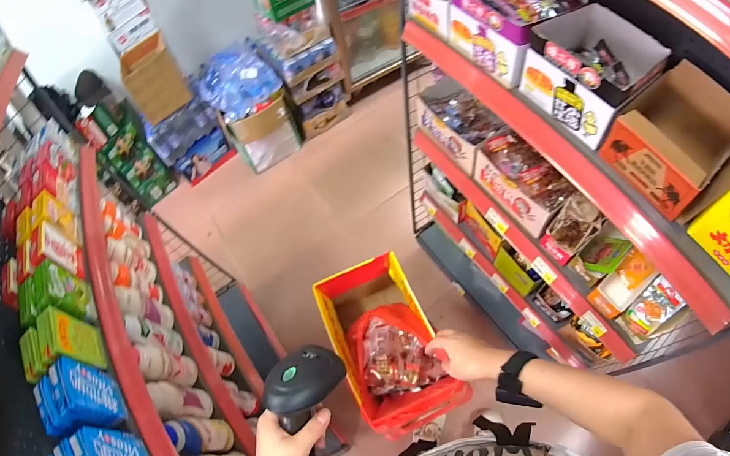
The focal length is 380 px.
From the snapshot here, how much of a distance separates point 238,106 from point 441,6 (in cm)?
117.0

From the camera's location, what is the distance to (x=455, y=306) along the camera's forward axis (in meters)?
1.363

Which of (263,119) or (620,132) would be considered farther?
(263,119)

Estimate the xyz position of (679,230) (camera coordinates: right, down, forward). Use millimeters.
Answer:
(405, 10, 364)

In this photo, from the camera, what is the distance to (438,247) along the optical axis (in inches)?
53.16

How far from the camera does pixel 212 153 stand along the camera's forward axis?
5.810ft

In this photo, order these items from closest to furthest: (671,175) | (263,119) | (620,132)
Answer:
1. (671,175)
2. (620,132)
3. (263,119)

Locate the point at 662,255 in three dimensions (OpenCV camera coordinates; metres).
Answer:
(0.383, 0.043, 0.378)

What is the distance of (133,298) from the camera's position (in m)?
0.640

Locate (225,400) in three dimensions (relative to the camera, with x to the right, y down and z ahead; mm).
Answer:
(-299, 349, 677)

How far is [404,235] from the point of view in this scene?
149.4 centimetres

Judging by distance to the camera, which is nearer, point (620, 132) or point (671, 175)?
point (671, 175)

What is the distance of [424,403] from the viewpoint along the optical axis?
69.6 centimetres

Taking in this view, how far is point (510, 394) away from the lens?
0.416 metres

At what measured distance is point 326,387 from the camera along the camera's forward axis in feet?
1.193

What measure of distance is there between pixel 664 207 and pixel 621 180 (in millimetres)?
74

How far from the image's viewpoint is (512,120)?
0.542 meters

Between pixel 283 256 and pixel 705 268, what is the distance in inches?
55.72

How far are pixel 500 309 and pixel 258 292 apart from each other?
0.943 metres

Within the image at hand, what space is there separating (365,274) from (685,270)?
0.663m

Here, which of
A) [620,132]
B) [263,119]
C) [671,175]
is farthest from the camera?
[263,119]

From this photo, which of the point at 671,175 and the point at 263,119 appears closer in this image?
the point at 671,175

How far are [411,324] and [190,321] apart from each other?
1.665 feet
